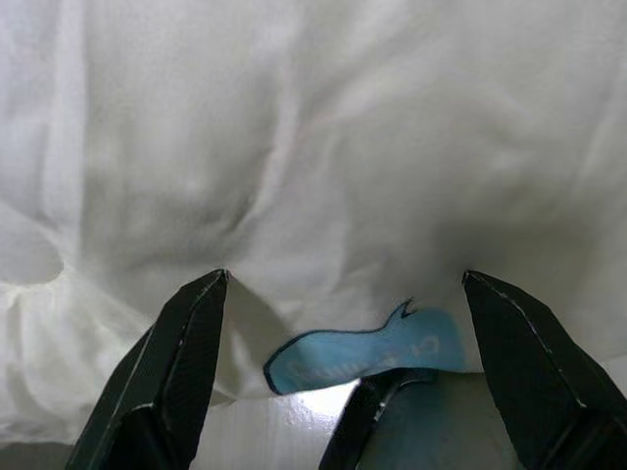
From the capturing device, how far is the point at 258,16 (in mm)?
73

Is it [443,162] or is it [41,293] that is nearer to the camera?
[443,162]

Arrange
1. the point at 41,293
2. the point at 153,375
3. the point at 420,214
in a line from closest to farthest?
the point at 153,375, the point at 420,214, the point at 41,293

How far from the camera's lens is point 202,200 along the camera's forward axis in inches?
3.57

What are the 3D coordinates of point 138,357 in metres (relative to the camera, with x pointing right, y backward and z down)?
(-0.033, -0.074, 0.024)

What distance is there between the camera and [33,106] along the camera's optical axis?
82mm

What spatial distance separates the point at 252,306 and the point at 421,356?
54mm

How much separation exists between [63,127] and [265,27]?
0.156ft

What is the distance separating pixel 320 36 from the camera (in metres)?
0.076

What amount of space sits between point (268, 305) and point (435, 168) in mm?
60

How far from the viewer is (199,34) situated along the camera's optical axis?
0.246ft

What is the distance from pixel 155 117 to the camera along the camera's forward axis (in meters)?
0.080

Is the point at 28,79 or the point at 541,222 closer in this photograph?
the point at 28,79

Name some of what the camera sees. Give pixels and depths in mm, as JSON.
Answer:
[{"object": "comforter", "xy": [313, 147], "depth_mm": 87}]

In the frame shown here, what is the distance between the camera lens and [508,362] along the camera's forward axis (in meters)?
0.089

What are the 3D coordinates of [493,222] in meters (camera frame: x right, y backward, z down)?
(0.046, -0.100, -0.002)

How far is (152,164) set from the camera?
0.276 feet

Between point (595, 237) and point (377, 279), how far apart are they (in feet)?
0.201
